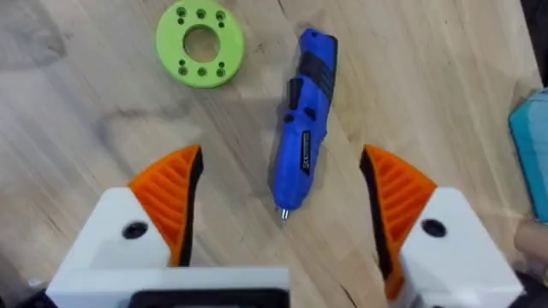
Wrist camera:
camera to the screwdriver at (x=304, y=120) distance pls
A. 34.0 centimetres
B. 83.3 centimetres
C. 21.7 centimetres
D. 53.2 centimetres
A. 34.0 centimetres
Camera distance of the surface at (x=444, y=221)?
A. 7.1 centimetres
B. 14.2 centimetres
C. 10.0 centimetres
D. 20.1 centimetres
B. 14.2 centimetres
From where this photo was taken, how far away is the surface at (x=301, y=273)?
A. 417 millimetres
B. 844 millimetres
A. 417 millimetres
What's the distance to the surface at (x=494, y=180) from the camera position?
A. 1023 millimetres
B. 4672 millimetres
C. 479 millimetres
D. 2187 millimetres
C. 479 millimetres
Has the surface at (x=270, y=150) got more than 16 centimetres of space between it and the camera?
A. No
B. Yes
B. Yes
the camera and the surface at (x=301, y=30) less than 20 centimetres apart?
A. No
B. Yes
A. No
